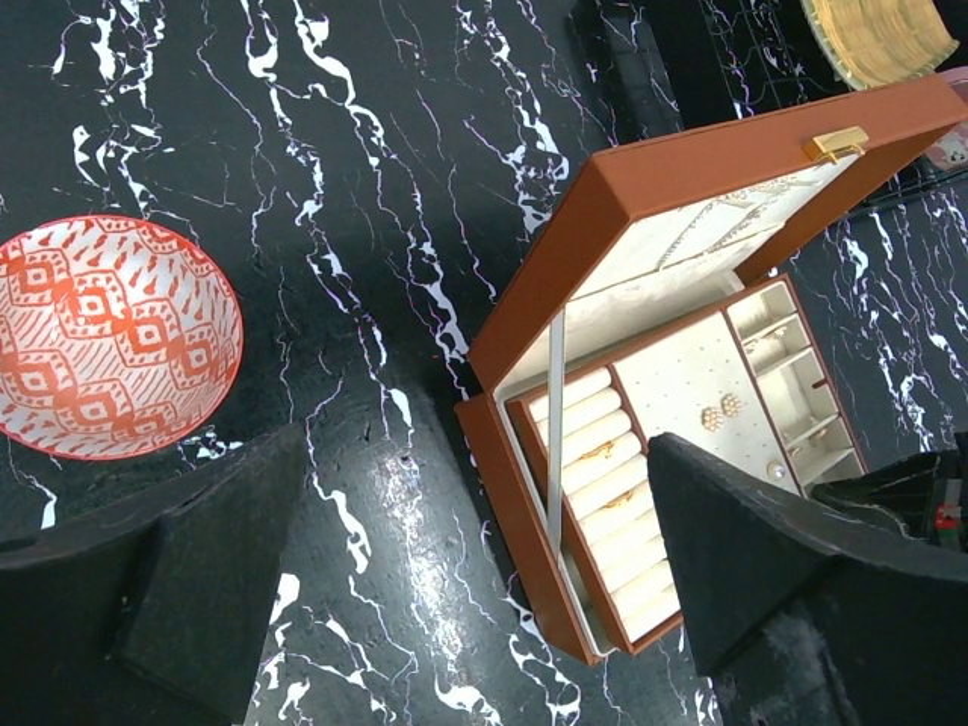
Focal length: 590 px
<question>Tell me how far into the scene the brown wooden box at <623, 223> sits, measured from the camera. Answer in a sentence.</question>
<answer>Along the camera's viewing axis, the brown wooden box at <623, 223> is 7.8 inches out.</answer>
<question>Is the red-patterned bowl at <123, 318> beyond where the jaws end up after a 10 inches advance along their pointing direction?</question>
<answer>no</answer>
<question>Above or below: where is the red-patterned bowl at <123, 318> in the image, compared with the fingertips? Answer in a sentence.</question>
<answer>In the image, the red-patterned bowl at <123, 318> is above the fingertips.</answer>
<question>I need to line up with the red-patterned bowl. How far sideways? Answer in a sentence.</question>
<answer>In the left-right direction, the red-patterned bowl is displaced from the claw by 7.7 inches to the left.</answer>
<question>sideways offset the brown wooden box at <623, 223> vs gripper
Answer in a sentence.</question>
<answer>The arm's lateral step to align the jaws with the brown wooden box at <623, 223> is 1.9 inches to the right.</answer>
